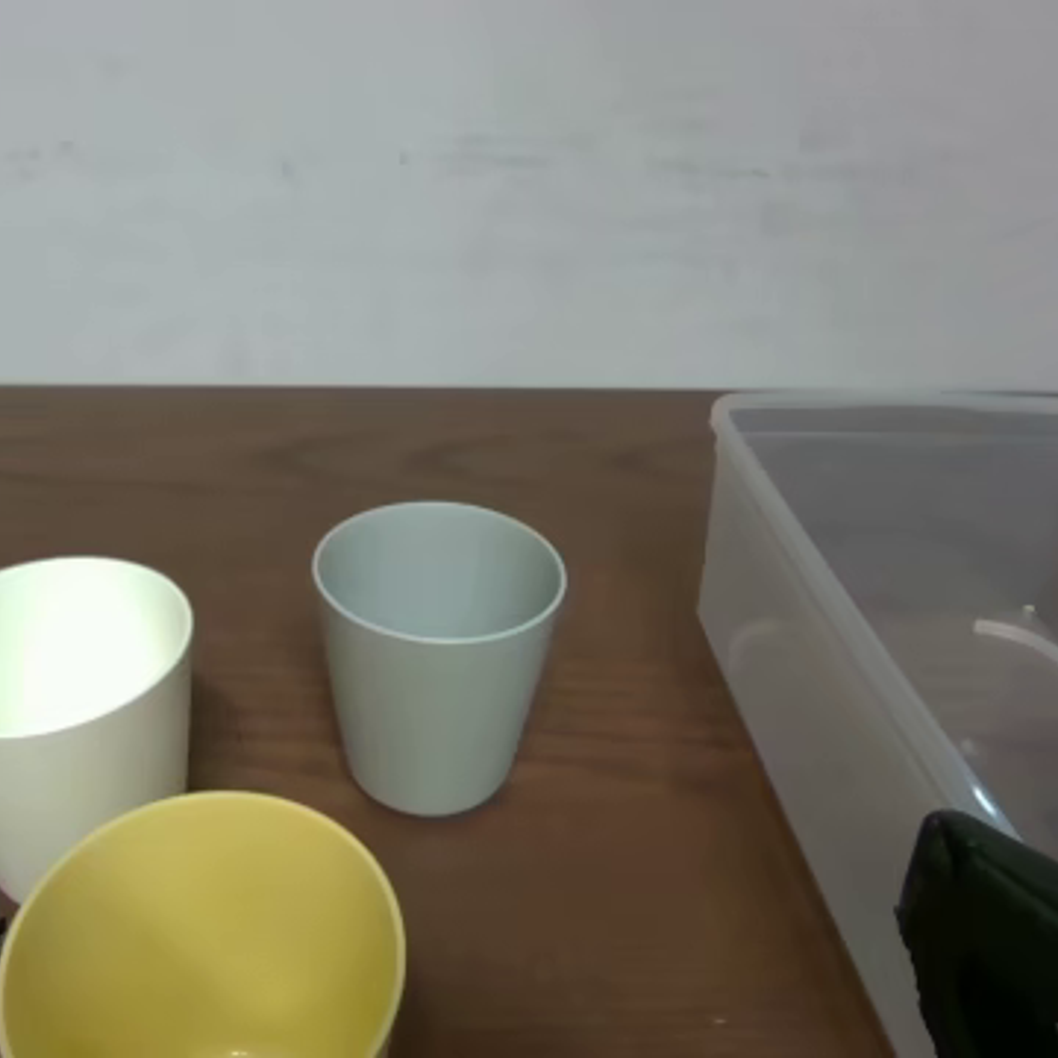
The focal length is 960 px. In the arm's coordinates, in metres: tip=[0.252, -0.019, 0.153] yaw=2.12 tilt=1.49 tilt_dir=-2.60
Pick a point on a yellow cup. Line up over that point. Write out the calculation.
Yellow cup: pixel (204, 941)
Where the gripper would land: below the picture
Offset right in the picture ≈ -0.045 m
Offset up in the picture ≈ 0.080 m
Picture right, in the arm's axes = (cos(yaw), sin(yaw)) = (cos(2.12), sin(2.12)) = (-0.522, 0.853)
Picture up, in the arm's axes = (-sin(yaw), cos(yaw)) = (-0.853, -0.522)
Move = offset right × picture right + offset up × picture up = -0.045 × (-0.522, 0.853) + 0.080 × (-0.853, -0.522) = (-0.045, -0.080) m
New position = tip + move = (0.252, -0.019) + (-0.045, -0.080) = (0.207, -0.099) m
Distance to move = √((-0.045)² + (-0.080)²) = 0.092 m
Lined up before the move (within 0.02 m)? 0.092 ≥ 0.02, so no
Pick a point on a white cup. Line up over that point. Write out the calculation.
White cup: pixel (42, 662)
Where the gripper would land: below the picture
Offset right in the picture ≈ -0.111 m
Offset up in the picture ≈ 0.167 m
Picture right, in the arm's axes = (cos(yaw), sin(yaw)) = (cos(2.12), sin(2.12)) = (-0.522, 0.853)
Picture up, in the arm's axes = (-sin(yaw), cos(yaw)) = (-0.853, -0.522)
Move = offset right × picture right + offset up × picture up = -0.111 × (-0.522, 0.853) + 0.167 × (-0.853, -0.522) = (-0.085, -0.182) m
New position = tip + move = (0.252, -0.019) + (-0.085, -0.182) = (0.167, -0.201) m
Distance to move = √((-0.085)² + (-0.182)²) = 0.201 m
Lined up before the move (within 0.02 m)? 0.201 ≥ 0.02, so no
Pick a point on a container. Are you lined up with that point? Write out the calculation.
Container: pixel (1000, 568)
Where the gripper would land: below the picture
Offset right in the picture ≈ 0.257 m
Offset up in the picture ≈ 0.281 m
Picture right, in the arm's axes = (cos(yaw), sin(yaw)) = (cos(2.12), sin(2.12)) = (-0.522, 0.853)
Picture up, in the arm's axes = (-sin(yaw), cos(yaw)) = (-0.853, -0.522)
Move = offset right × picture right + offset up × picture up = 0.257 × (-0.522, 0.853) + 0.281 × (-0.853, -0.522) = (-0.374, 0.073) m
New position = tip + move = (0.252, -0.019) + (-0.374, 0.073) = (-0.122, 0.054) m
Distance to move = √((-0.374)² + 0.073²) = 0.381 m
Lined up (within 0.02 m)? 0.381 ≥ 0.02, so no
